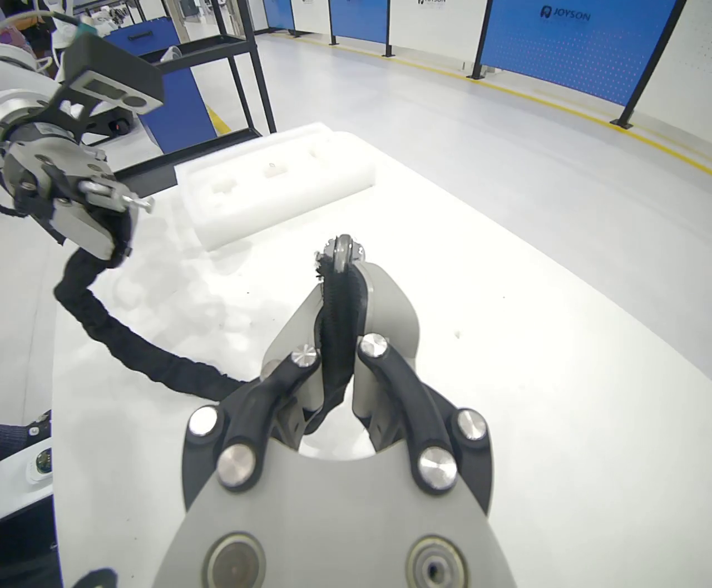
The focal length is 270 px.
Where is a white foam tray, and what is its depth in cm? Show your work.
Position in the image: (277, 177)
Edges: (189, 215), (360, 147)
Span in the image = √((360 - 189)² + (215 - 147)²) = 184 px
Actual span ≈ 30.3 cm
Depth = focal length · actual span / span in the image = 270 · 30.3 / 184 = 44.5 cm
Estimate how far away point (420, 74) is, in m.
2.651
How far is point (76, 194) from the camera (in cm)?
19.2
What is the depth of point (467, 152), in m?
1.640
